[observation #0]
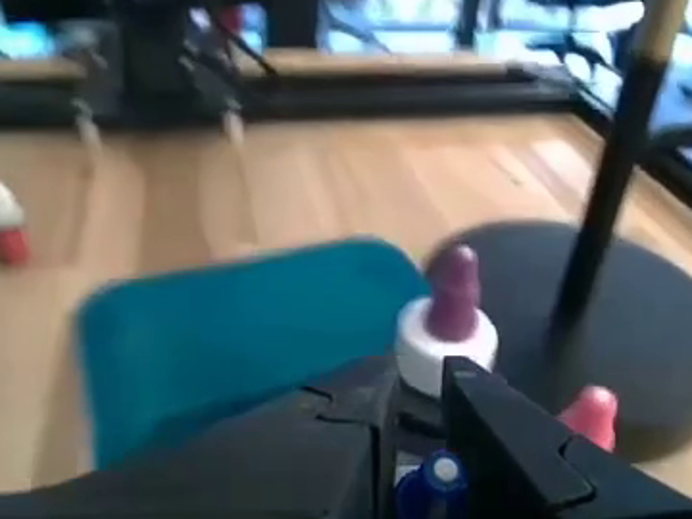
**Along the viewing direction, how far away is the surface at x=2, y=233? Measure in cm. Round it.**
33

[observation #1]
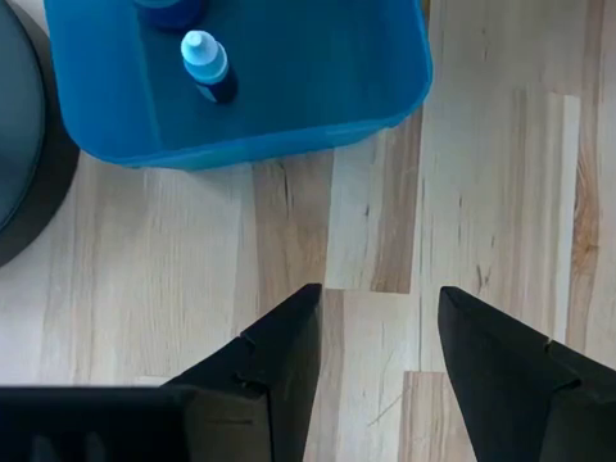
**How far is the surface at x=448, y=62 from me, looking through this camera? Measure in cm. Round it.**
21

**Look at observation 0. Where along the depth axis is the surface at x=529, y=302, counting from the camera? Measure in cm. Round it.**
30

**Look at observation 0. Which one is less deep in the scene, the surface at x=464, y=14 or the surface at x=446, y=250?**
surface at x=446, y=250

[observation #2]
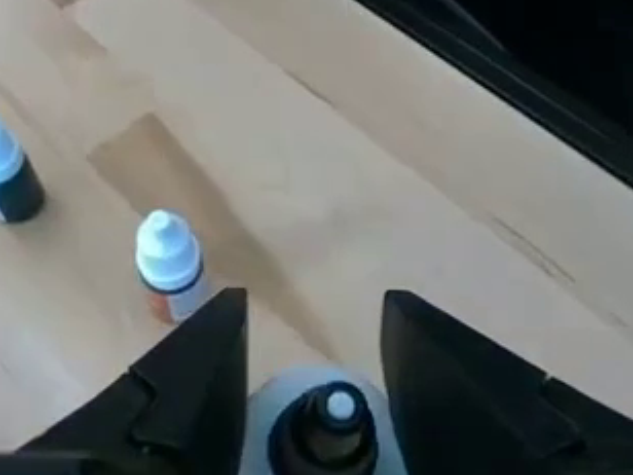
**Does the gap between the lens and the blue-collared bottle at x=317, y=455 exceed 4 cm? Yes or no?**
Yes.

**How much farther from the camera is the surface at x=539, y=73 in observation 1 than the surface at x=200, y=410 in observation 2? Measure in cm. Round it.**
15

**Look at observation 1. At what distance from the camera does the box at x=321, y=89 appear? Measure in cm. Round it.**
21

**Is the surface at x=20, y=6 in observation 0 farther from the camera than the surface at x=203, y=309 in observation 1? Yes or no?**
Yes.

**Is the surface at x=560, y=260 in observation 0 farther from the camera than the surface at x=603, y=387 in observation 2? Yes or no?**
Yes.

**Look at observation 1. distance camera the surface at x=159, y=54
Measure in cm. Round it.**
21

